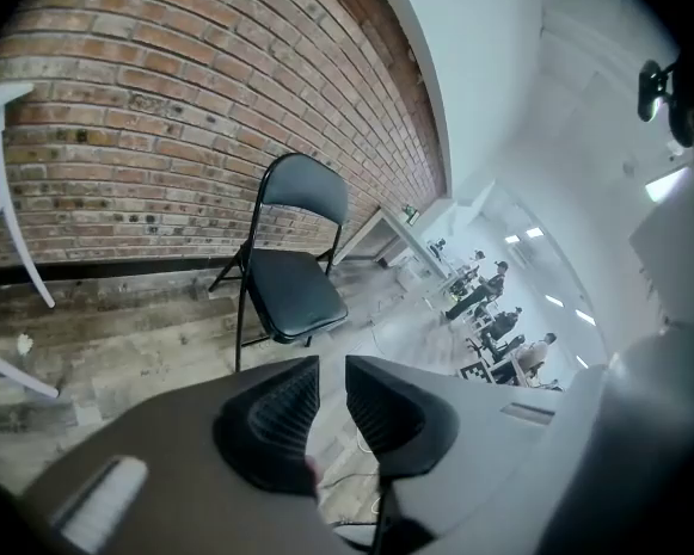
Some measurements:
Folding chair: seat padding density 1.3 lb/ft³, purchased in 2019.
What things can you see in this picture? There is a folding chair, a brick wall, a wood-look floor, black gripper fingers, ceiling lights, and several people near tables in the background.
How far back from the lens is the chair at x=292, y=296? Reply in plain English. About 622 mm.
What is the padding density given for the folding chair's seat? The seat padding density is given as 1.3 lb/ft³.
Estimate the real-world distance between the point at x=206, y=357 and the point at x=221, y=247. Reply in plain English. About 554 mm.
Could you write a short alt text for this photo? A gripper's view of a black folding chair by a brick wall, with people working in a bright room beyond.
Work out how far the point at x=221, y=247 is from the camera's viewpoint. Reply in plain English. Estimated at 815 mm.
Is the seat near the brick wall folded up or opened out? Opened out
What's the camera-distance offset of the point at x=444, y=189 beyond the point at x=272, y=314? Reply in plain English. The point at x=444, y=189 is farther by 1588 mm.
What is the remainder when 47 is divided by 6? 5
